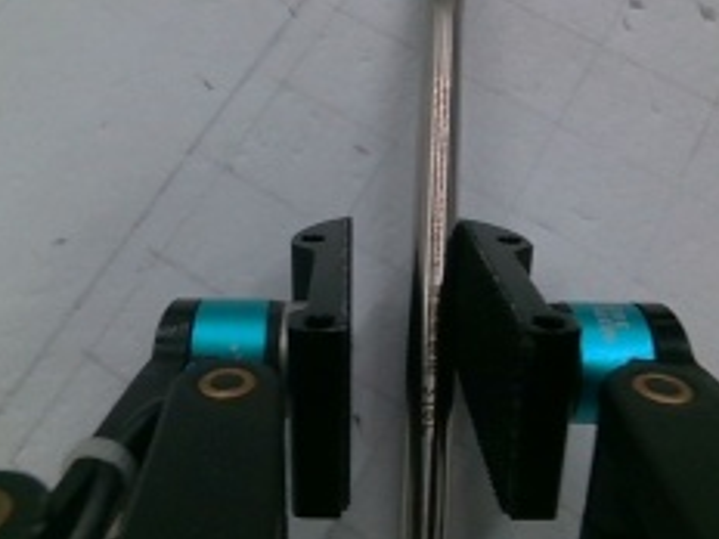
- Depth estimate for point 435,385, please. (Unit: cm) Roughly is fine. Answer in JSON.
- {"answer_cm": 10}
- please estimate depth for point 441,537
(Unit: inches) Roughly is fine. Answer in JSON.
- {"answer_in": 4}
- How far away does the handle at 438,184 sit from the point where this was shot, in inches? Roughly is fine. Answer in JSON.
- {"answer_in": 5}
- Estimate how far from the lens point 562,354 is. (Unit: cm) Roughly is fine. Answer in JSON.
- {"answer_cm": 7}
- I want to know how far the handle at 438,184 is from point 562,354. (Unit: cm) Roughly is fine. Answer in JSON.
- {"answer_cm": 5}
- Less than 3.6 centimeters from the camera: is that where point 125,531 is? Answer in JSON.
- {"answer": false}
